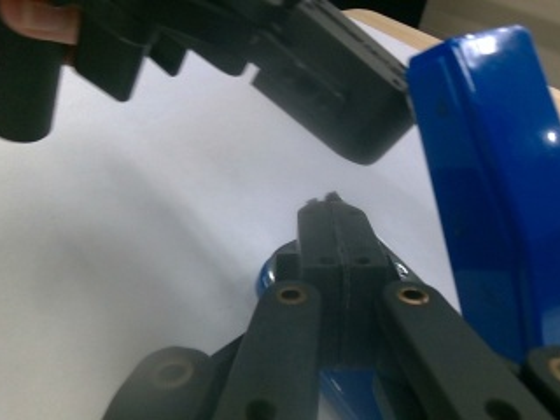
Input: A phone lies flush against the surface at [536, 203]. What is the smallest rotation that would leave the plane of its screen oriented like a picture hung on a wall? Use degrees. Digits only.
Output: 43
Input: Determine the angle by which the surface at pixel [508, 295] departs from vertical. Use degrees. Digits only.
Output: 6
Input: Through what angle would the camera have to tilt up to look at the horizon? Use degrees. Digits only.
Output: 44
